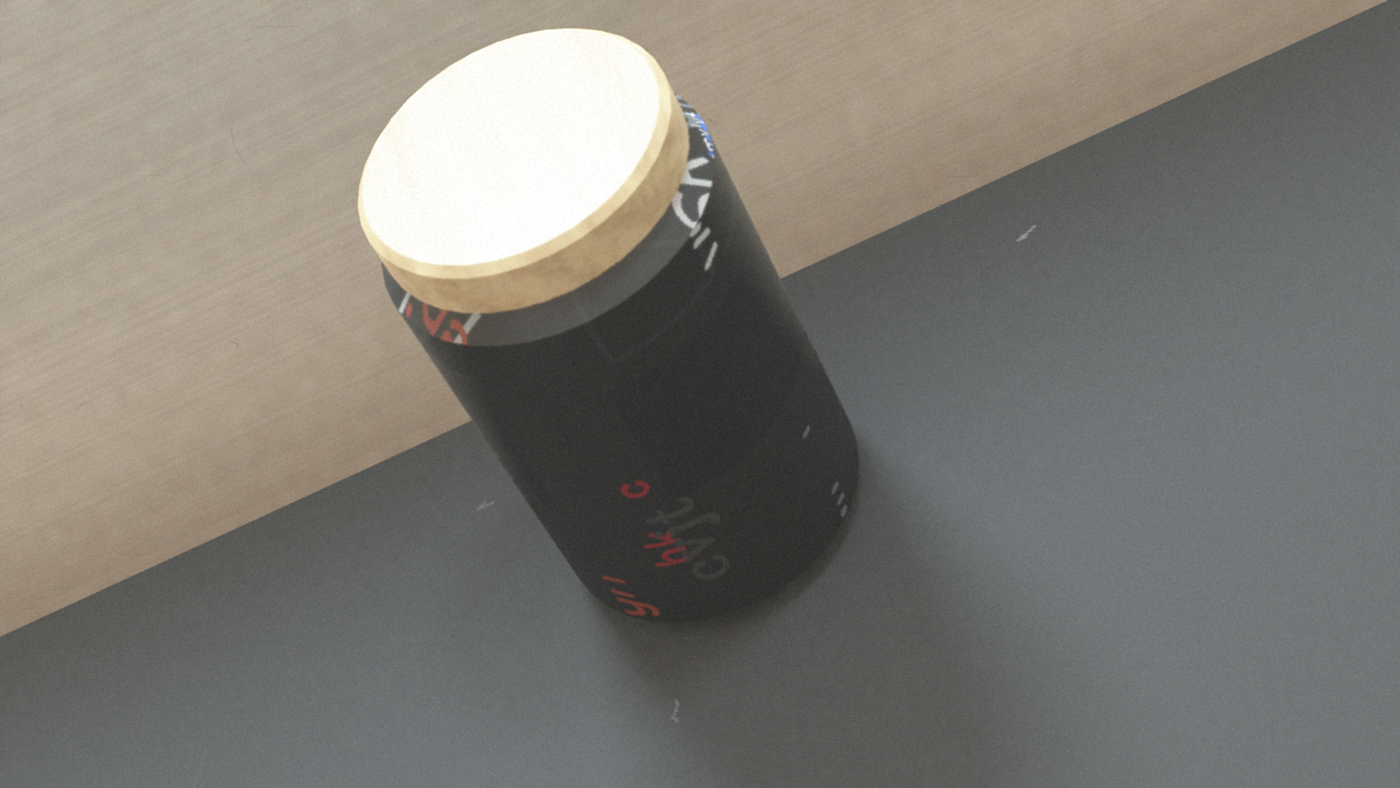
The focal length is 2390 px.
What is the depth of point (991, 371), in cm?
59.2
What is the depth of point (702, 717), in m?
0.557
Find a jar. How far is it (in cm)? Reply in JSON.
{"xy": [612, 322], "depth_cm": 49.1}
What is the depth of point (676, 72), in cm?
70.3
